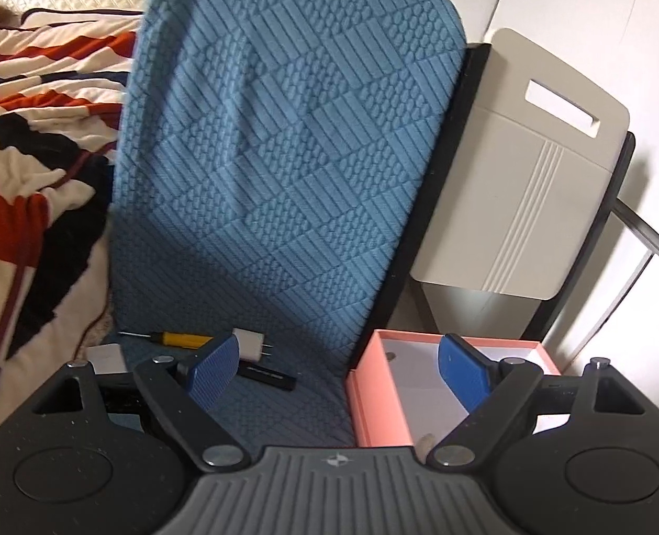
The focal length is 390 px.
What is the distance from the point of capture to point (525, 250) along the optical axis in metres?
0.502

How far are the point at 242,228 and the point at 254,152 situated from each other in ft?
0.303

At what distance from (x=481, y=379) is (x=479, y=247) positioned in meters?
0.417

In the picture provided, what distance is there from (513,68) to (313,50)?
223mm

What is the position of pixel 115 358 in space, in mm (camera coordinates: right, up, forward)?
(-271, -118, 439)

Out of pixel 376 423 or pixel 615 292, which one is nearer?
pixel 376 423

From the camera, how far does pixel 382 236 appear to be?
461 millimetres

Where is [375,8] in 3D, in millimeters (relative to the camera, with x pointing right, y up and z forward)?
(45, 257, 330)

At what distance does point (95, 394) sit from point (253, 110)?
0.360 metres

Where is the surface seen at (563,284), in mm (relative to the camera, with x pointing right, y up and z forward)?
(374, -31, 553)

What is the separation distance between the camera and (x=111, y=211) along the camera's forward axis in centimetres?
46.3

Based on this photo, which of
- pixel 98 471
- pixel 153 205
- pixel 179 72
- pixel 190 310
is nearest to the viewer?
pixel 98 471

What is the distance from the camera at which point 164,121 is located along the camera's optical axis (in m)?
0.377

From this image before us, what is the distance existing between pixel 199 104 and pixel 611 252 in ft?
2.266

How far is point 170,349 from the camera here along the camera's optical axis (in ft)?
1.685

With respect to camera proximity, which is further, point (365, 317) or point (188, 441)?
point (365, 317)

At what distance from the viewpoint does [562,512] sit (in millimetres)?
43

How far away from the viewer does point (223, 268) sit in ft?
1.584

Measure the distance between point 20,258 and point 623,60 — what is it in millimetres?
1034

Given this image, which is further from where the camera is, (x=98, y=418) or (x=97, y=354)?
(x=97, y=354)

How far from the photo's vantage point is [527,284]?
21.12 inches

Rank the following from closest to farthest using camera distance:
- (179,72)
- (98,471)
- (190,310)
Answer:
(98,471), (179,72), (190,310)

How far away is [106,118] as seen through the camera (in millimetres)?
559
